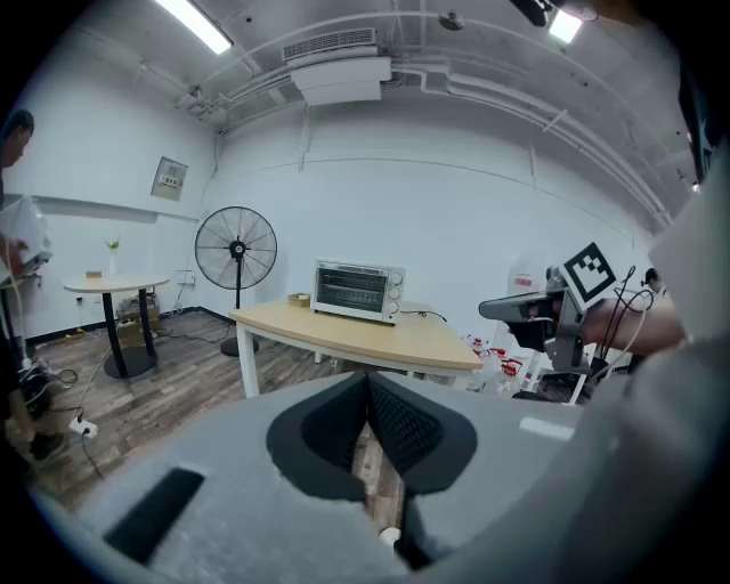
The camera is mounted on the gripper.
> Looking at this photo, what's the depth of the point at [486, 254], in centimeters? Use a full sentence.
From where the picture was taken, the point at [486, 254] is about 143.5 centimeters away.
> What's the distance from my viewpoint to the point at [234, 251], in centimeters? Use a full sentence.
Seen from the camera, the point at [234, 251] lies at a depth of 139.1 centimeters.
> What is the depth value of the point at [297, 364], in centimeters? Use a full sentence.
The point at [297, 364] sits 155.6 centimeters from the camera.
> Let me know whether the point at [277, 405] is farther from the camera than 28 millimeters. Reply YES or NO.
YES
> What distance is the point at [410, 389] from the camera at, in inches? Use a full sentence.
Seen from the camera, the point at [410, 389] lies at a depth of 3.2 inches.
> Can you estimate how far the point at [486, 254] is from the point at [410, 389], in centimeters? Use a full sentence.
The point at [410, 389] and the point at [486, 254] are 180.7 centimeters apart.
